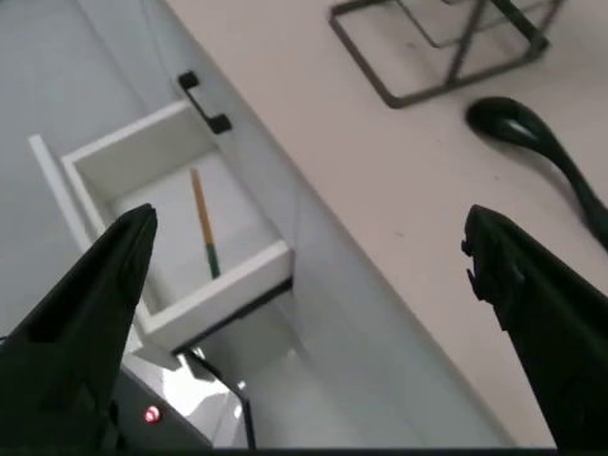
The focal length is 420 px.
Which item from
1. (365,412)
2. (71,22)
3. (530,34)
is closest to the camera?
(530,34)

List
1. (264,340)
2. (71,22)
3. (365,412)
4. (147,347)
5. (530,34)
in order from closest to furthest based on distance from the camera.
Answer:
(530,34) < (147,347) < (365,412) < (264,340) < (71,22)

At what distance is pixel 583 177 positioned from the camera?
29.0cm

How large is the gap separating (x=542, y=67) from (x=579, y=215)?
0.15 metres

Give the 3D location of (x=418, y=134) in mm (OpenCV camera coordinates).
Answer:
(87, -72, 322)

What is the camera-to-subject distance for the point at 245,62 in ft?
1.14

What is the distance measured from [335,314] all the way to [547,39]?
0.35m

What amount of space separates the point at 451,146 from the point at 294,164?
12.1 centimetres

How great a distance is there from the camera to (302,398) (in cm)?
95.6

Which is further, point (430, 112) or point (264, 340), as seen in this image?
point (264, 340)

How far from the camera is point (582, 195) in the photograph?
28.9 centimetres

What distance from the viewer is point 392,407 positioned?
1.641 ft

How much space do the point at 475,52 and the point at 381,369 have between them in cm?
32.2

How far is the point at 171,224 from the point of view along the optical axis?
0.73 m

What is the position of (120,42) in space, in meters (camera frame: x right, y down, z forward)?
(-0.452, -0.456, 0.981)

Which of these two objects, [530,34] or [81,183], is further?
[81,183]

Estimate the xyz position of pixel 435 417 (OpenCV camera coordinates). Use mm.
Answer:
(117, 172, 376)

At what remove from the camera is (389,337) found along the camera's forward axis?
366 mm

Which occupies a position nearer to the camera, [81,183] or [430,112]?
[430,112]

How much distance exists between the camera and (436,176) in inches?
12.03

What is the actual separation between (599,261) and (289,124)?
237 mm

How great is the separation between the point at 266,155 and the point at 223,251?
1.087ft

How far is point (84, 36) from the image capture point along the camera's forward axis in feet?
4.45
